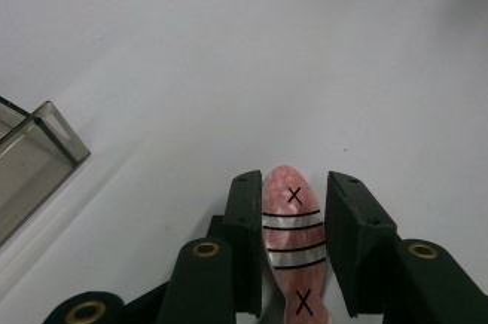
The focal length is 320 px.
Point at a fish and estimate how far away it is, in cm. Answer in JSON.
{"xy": [293, 232], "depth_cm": 9.2}
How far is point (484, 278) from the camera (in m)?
0.108
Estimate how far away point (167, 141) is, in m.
0.129
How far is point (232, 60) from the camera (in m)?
0.152
